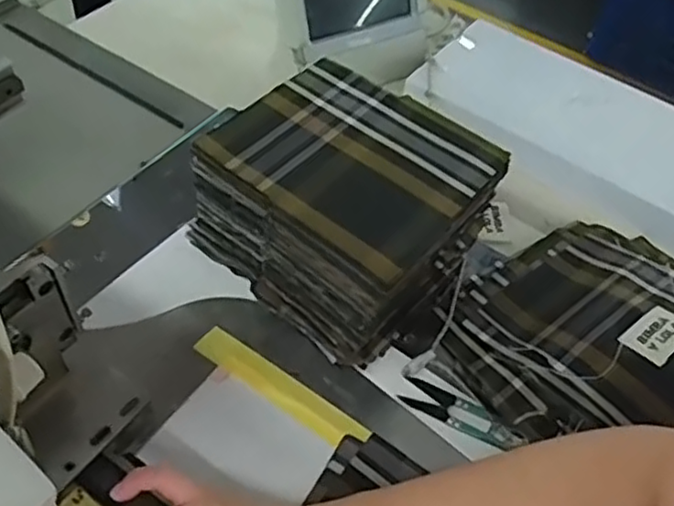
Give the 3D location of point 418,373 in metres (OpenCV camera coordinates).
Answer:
(0.059, 0.087, 0.492)

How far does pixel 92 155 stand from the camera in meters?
0.61

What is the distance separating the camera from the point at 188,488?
0.39 meters

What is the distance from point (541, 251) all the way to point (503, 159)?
135 millimetres

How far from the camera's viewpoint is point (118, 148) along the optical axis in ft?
2.03

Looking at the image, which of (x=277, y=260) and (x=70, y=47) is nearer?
(x=277, y=260)

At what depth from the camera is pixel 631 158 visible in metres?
0.73

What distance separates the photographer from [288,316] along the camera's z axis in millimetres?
502

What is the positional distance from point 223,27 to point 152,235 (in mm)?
312

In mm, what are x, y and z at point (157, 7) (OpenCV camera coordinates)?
(-213, -292, 813)

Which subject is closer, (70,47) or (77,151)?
(77,151)

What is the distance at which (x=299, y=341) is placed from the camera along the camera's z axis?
49.7cm

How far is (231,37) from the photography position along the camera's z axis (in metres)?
0.75

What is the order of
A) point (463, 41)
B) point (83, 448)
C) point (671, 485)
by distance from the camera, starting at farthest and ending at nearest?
point (463, 41) → point (83, 448) → point (671, 485)

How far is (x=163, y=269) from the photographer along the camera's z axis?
527 millimetres

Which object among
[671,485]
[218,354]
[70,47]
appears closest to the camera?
[671,485]

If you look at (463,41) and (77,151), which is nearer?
(77,151)

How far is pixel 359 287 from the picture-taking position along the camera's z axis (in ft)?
1.35

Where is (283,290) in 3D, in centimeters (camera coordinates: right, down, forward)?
(-3.9, 2.7, 49.1)

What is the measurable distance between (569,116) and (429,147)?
350 mm

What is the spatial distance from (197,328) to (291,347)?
73mm

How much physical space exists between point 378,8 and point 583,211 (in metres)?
0.29

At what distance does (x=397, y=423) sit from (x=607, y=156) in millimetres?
443
